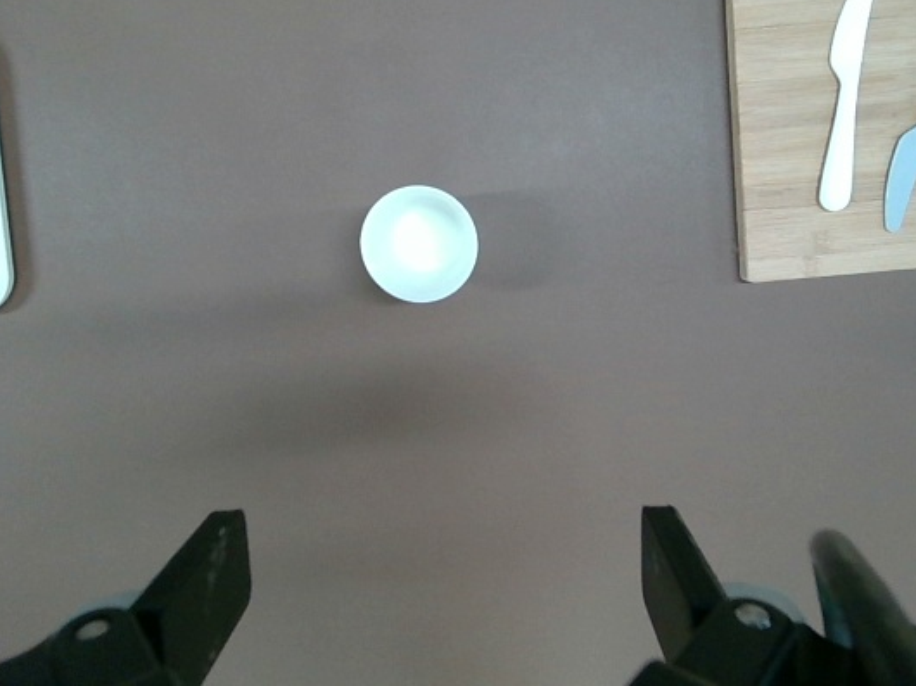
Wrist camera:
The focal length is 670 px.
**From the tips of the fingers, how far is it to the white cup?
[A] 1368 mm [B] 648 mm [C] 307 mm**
[C]

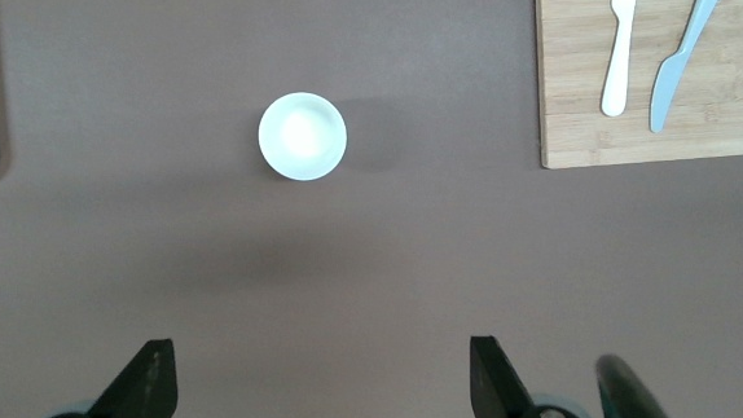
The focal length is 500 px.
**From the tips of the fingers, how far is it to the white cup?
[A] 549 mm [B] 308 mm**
[B]

